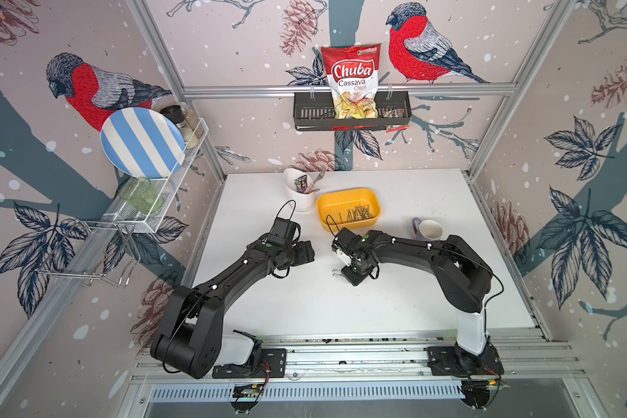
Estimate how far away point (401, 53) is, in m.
0.893
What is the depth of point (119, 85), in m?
0.713
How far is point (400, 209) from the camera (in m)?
1.100
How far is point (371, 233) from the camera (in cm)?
70.6
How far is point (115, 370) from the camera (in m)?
0.689
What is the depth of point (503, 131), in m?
1.055
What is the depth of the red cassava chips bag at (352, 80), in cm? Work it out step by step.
Edge pixels: (328, 80), (377, 80)
True size ≈ 15.9 cm
Size in pixels = 377 - 328 = 49 px
Focal length ≈ 260 px
Depth = focal length · true size / size in pixels = 260 · 15.9 / 49 = 84.4 cm
